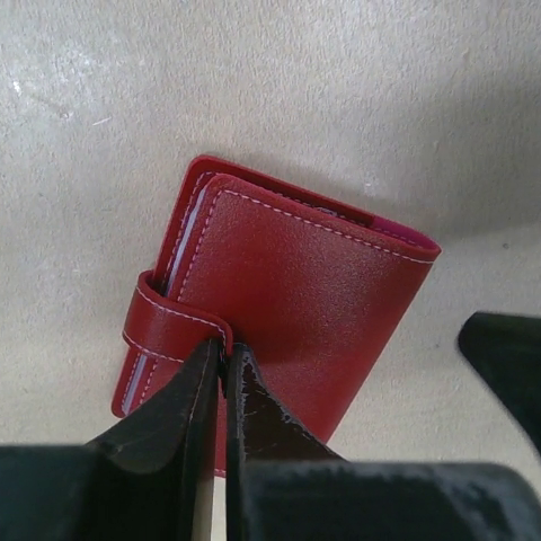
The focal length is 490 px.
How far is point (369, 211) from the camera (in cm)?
15.0
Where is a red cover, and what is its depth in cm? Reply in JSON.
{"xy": [289, 273], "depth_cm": 13.6}
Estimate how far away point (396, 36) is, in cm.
12.8
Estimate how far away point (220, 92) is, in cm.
13.3
